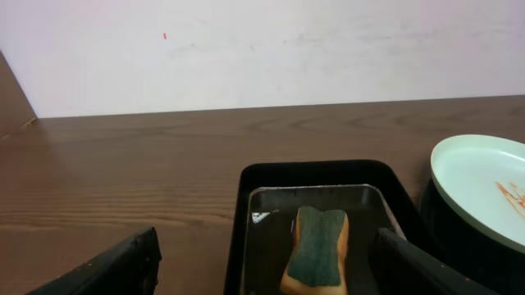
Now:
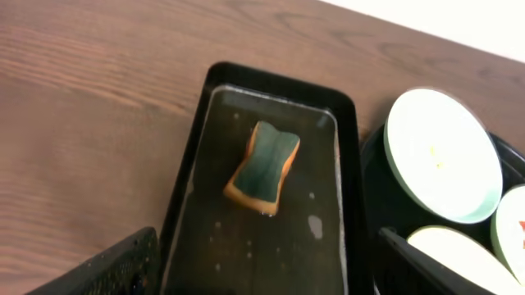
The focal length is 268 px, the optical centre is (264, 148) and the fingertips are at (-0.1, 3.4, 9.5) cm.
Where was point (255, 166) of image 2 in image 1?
[306, 250]
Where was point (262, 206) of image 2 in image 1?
[327, 293]
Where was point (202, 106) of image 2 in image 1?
[240, 210]
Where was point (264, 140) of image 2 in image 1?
[309, 223]
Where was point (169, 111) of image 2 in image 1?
[212, 222]
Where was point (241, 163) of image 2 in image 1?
[292, 253]
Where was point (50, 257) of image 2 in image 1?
out of view
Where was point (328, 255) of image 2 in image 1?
out of view
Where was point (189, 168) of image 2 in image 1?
[239, 273]
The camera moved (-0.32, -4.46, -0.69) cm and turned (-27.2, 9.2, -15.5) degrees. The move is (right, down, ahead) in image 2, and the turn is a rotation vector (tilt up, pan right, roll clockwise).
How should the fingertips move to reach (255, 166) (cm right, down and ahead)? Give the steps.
Match in image 1: (306, 250)
Lens distortion: small
With the camera's turn undone = (306, 250) rotated by (27.2, -9.2, 15.5) degrees = (251, 120)
Parallax in y = 120 - 166 = -46 px
Pixels from centre = 120 - 148 = -28 px
Depth = (focal length × move down - pixels from centre × move ahead) / parallax = (268 × (-4.46) - (-28) × (-0.69)) / (-46) = (-1195.28 - 19.32) / (-46) = -1214.6 / (-46) = 26.4 cm
Right of the camera = (x - centre x) × depth / focal length = (255 - 264) × 26.4 / 268 = -0.9 cm
Down from the camera = (y - centre y) × depth / focal length = (166 - 148) × 26.4 / 268 = 1.8 cm
Offset = (right, down, depth) - fingertips = (-0.9, 1.8, 26.4) - (-0.1, 3.4, 9.5) = (-0.8, -1.6, 16.9) cm
Between the fingers? no
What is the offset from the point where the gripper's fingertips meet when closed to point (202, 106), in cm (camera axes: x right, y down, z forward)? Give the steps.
Match in image 1: (240, 210)
Lens distortion: small
With the camera's turn undone = (240, 210) rotated by (27.2, -9.2, 15.5) degrees = (196, 66)
Parallax in y = 66 - 106 = -40 px
Pixels from centre = 66 - 148 = -82 px
Depth = (focal length × move down - pixels from centre × move ahead) / parallax = (268 × (-4.46) - (-82) × (-0.69)) / (-40) = (-1195.28 - 56.58) / (-40) = -1251.86 / (-40) = 31.3 cm
Right of the camera = (x - centre x) × depth / focal length = (202 - 264) × 31.3 / 268 = -7.2 cm
Down from the camera = (y - centre y) × depth / focal length = (106 - 148) × 31.3 / 268 = -4.9 cm
Offset = (right, down, depth) - fingertips = (-7.2, -4.9, 31.3) - (-0.1, 3.4, 9.5) = (-7.1, -8.3, 21.8) cm
Between the fingers? no
